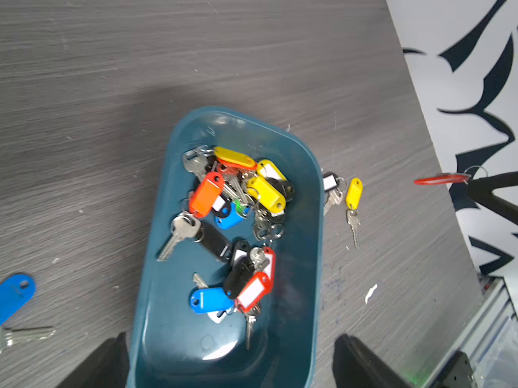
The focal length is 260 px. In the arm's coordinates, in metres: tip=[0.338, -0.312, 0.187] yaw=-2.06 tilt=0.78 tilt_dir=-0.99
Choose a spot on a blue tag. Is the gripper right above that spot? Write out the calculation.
Blue tag: pixel (13, 293)
Spot straight below the gripper: (148, 299)
Gap right in the picture ≈ -0.103 m
Gap up in the picture ≈ 0.010 m
Picture right, in the arm's axes = (cos(yaw), sin(yaw)) = (cos(-2.06), sin(-2.06)) = (-0.470, -0.883)
Picture up, in the arm's axes = (-sin(yaw), cos(yaw)) = (0.883, -0.470)
Move = gap right × picture right + gap up × picture up = -0.103 × (-0.470, -0.883) + 0.010 × (0.883, -0.470) = (0.057, 0.086) m
Goal = tip + move = (0.338, -0.312) + (0.057, 0.086) = (0.395, -0.226) m
Distance to move = √(0.057² + 0.086²) = 0.103 m
Lined up (within 0.02 m)? 0.103 ≥ 0.02, so no
